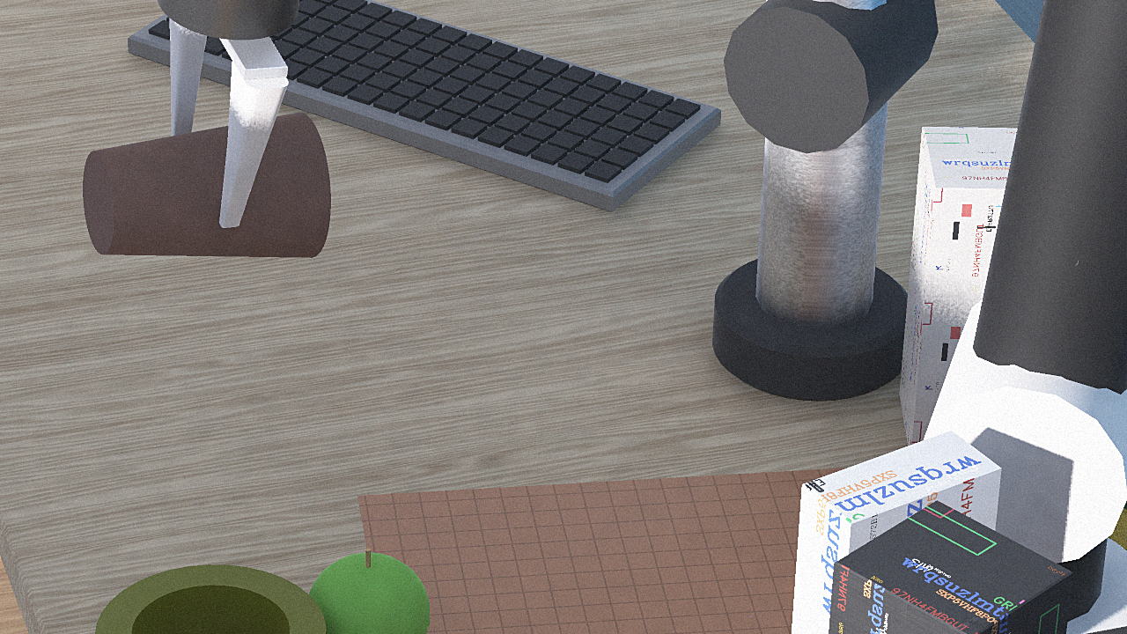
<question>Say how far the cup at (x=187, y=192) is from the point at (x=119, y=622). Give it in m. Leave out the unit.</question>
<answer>0.22</answer>
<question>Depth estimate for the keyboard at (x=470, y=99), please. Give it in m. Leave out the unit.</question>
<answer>2.41</answer>
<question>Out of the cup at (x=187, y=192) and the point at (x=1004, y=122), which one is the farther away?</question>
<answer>point at (x=1004, y=122)</answer>
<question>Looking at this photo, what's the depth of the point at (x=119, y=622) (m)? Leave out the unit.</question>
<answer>1.89</answer>
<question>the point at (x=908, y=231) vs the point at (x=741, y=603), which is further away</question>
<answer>point at (x=908, y=231)</answer>
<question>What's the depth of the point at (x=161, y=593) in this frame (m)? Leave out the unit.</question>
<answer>1.91</answer>
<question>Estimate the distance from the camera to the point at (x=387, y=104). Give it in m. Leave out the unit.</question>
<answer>2.40</answer>
